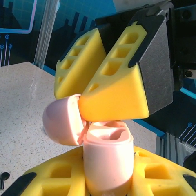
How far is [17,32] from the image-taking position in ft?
2.172

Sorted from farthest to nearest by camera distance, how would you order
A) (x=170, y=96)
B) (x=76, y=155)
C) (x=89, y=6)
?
(x=89, y=6) > (x=170, y=96) > (x=76, y=155)

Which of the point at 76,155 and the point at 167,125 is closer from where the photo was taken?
the point at 76,155

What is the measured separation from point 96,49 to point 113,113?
0.199ft

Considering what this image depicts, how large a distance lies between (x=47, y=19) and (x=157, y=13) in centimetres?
76.6

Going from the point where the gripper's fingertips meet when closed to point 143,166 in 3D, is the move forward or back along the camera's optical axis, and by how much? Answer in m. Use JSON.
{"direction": "back", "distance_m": 0.024}

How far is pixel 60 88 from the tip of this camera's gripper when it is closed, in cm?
5.2

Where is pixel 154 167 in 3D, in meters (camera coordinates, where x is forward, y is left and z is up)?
(0.068, -0.025, -0.031)

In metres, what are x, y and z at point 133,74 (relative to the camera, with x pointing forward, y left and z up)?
(0.077, -0.018, 0.011)

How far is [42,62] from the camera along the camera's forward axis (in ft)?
2.770

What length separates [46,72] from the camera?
78.3cm

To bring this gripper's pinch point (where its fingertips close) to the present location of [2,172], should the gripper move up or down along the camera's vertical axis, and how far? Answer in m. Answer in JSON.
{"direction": "down", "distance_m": 0.120}

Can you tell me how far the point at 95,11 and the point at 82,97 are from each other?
0.688 m

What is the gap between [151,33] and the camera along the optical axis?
0.277 ft

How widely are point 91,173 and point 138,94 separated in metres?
0.044

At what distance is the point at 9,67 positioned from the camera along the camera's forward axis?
0.694 m

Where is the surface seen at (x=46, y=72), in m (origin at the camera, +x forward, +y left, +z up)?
(0.784, 0.248, 0.126)

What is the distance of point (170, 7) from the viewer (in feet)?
0.327

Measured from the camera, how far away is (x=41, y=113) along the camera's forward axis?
0.530 metres

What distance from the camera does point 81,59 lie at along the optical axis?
11.6 centimetres

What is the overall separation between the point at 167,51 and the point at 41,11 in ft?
2.533

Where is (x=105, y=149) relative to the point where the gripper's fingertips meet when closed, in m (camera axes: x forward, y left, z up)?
(-0.034, 0.003, 0.015)

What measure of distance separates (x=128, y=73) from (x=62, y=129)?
0.045 metres

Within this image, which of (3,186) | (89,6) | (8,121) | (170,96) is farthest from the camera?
(89,6)

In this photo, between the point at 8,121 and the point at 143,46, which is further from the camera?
the point at 8,121

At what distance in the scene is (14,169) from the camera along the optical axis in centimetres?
35.1

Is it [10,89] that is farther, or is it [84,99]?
[10,89]
